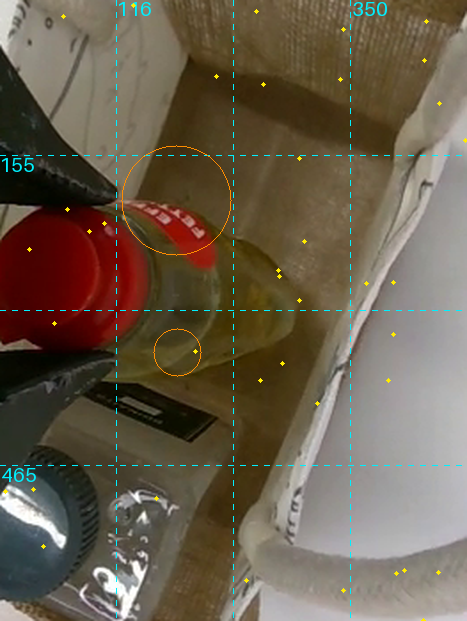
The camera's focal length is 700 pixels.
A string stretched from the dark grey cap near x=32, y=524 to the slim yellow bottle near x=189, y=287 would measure 6.5 centimeters.
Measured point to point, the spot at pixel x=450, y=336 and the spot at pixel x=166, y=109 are 16.5 centimeters apart.
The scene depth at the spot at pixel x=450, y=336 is 32.4 centimeters.
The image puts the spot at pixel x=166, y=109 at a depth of 30.6 centimeters.
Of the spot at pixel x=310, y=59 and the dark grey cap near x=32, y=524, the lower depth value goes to the dark grey cap near x=32, y=524.
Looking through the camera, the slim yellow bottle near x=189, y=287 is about 15.7 centimeters away.
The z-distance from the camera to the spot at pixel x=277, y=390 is 32.7 centimeters.
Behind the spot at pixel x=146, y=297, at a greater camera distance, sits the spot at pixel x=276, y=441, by 18.5 centimeters.
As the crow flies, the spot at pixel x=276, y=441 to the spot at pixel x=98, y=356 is 20.2 centimeters.
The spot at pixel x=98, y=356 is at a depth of 13.3 centimeters.
